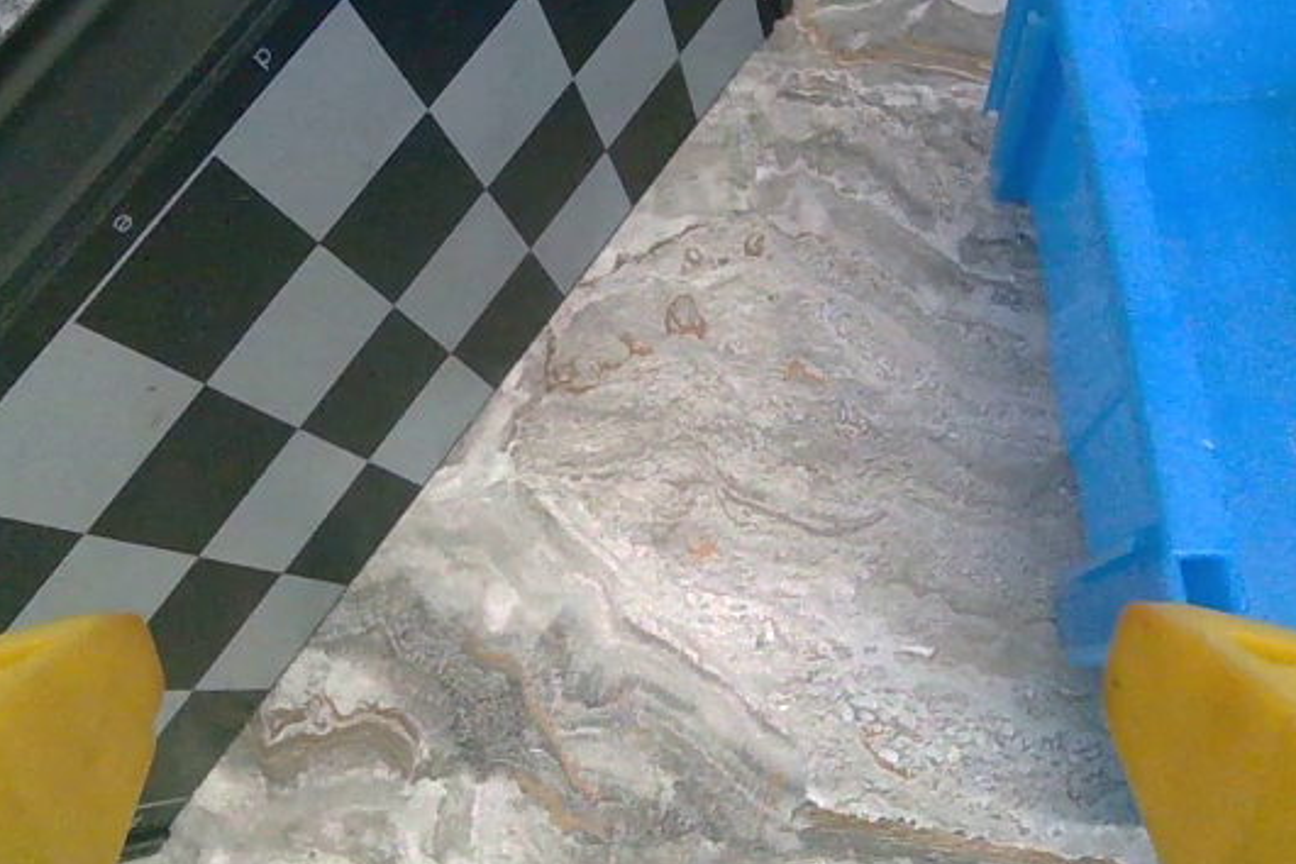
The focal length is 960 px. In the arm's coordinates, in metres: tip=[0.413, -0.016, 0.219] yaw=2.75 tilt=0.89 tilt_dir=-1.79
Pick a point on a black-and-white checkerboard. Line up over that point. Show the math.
Black-and-white checkerboard: pixel (308, 206)
Where the gripper would land: (775, 712)
Offset right in the picture: about -0.083 m
Offset up in the picture: about 0.099 m
Picture right, in the arm's axes = (cos(yaw), sin(yaw)) = (cos(2.75), sin(2.75)) = (-0.924, 0.382)
Picture up, in the arm's axes = (-sin(yaw), cos(yaw)) = (-0.382, -0.924)
Move = offset right * picture right + offset up * picture up = -0.083 * (-0.924, 0.382) + 0.099 * (-0.382, -0.924) = (0.039, -0.123) m
Target = tip + move = (0.413, -0.016) + (0.039, -0.123) = (0.452, -0.139) m
Distance to move = sqrt(0.039^2 + (-0.123)^2) = 0.129 m
Lined up to begin with (within 0.02 m)? 0.129 >= 0.02, so no
